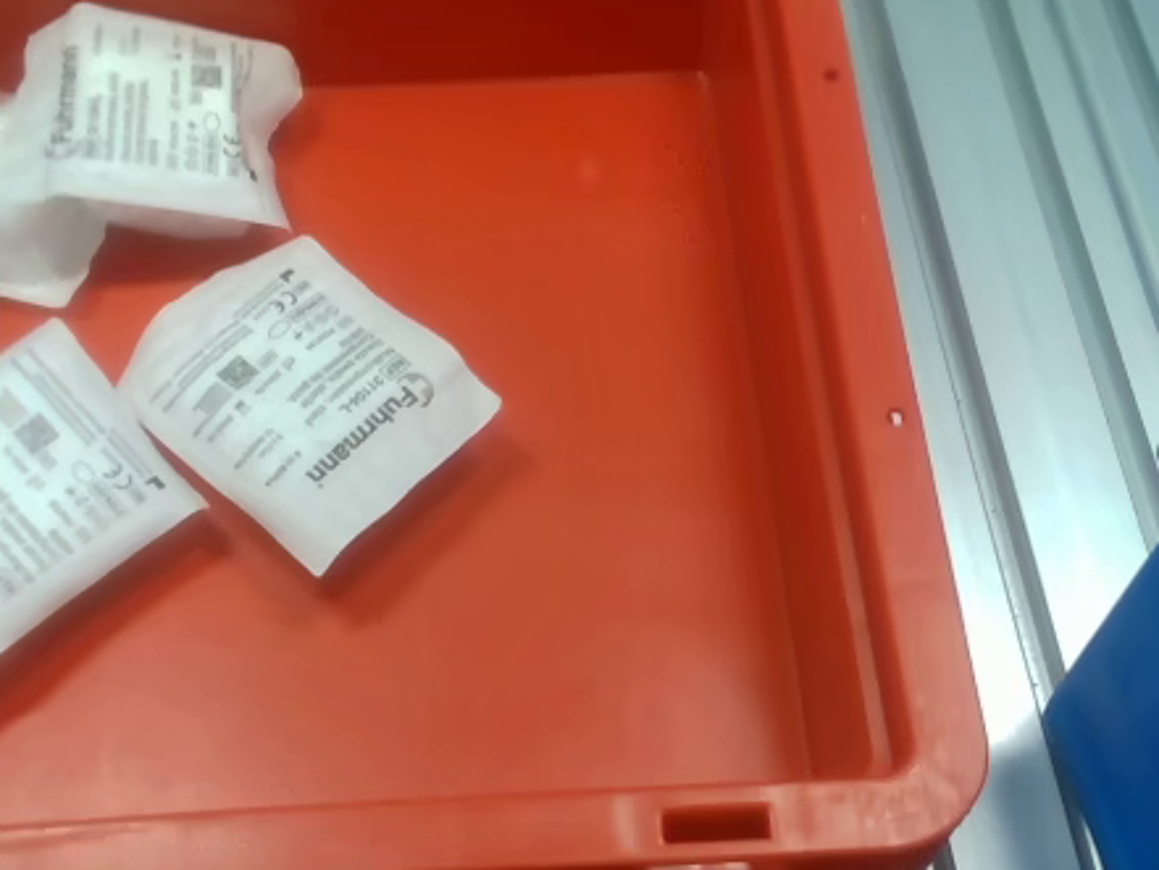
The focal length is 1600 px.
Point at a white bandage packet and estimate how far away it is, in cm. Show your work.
Pixel: (282, 382)
Endpoints: (208, 483), (384, 306)
Size in the image = √((384 - 208)² + (483 - 306)²) = 250 px
Real size ≈ 6.8 cm
Distance from the camera = focal length × real size / size in the image = 1600 × 6.8 / 250 = 43.5 cm
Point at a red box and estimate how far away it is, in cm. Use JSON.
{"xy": [634, 697], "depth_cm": 41.1}
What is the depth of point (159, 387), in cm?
42.2
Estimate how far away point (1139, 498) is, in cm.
44.2
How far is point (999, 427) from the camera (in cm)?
45.2
